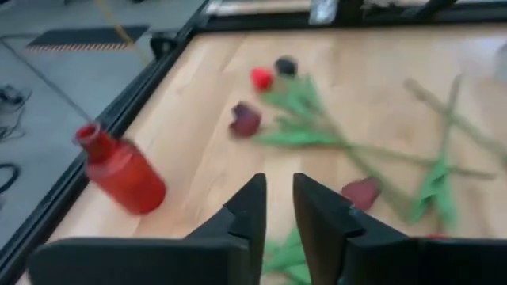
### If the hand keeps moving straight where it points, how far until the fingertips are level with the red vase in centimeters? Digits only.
14.6

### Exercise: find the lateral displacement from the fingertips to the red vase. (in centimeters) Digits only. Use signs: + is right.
-15.4

